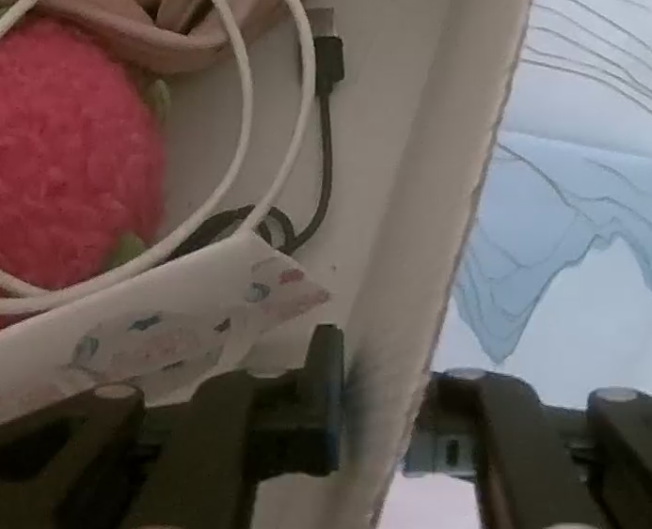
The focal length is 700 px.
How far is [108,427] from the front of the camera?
7.9 cm

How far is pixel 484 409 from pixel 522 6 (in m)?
0.07

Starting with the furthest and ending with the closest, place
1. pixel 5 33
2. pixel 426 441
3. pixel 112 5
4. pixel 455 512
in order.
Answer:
1. pixel 455 512
2. pixel 112 5
3. pixel 5 33
4. pixel 426 441

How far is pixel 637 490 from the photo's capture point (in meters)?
0.07

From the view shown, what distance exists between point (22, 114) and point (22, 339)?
55 millimetres

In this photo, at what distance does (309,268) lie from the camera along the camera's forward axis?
8.34 inches

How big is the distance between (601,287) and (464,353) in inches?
2.23

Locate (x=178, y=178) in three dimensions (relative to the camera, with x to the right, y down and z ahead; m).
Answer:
(-0.046, -0.026, 0.214)

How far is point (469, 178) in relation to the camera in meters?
0.11

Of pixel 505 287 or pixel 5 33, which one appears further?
pixel 505 287

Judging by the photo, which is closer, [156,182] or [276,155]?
[156,182]

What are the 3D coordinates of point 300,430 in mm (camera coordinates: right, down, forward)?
(-4, 22, 92)

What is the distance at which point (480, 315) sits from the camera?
22.5 centimetres

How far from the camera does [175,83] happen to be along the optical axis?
22.3 centimetres

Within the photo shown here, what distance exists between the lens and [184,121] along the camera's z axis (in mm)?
220

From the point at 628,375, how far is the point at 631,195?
6.7cm

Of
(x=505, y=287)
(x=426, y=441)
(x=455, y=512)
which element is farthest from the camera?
(x=505, y=287)

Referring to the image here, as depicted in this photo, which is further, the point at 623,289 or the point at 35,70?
the point at 623,289

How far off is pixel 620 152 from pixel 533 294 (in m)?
0.07

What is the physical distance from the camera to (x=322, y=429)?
9.3 cm

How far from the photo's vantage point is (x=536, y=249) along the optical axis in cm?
23.3

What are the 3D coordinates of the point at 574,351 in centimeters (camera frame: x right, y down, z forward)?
(8.3, 3.1, 22.5)

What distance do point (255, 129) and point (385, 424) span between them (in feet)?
0.46
